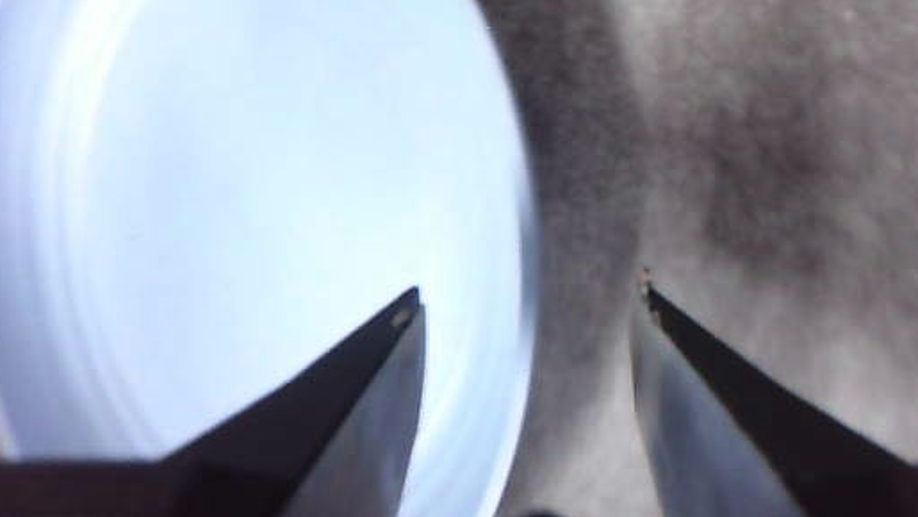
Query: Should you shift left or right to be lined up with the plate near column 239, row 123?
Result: left
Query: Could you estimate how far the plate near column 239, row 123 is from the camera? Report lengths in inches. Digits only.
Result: 8.3
